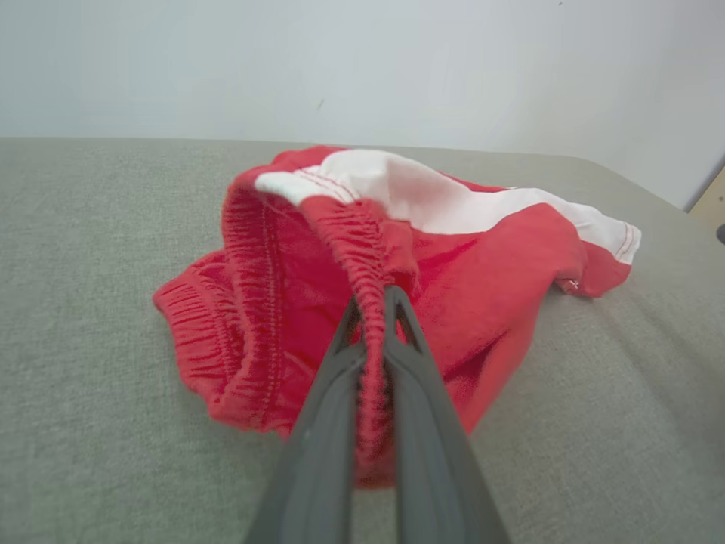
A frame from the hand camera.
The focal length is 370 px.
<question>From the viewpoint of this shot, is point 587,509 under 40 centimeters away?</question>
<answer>Yes</answer>
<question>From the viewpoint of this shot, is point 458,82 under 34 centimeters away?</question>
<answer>No</answer>
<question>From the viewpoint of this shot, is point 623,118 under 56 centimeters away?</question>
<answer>No</answer>
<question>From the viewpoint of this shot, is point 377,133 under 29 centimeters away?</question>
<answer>No</answer>
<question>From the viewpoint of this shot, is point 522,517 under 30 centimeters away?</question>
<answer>Yes</answer>
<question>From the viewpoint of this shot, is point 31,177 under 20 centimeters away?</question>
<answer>No</answer>
